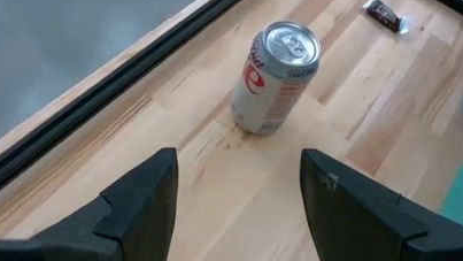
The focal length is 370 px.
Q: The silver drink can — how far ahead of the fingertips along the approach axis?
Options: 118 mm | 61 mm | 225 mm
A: 225 mm
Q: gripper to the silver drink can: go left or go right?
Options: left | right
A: right
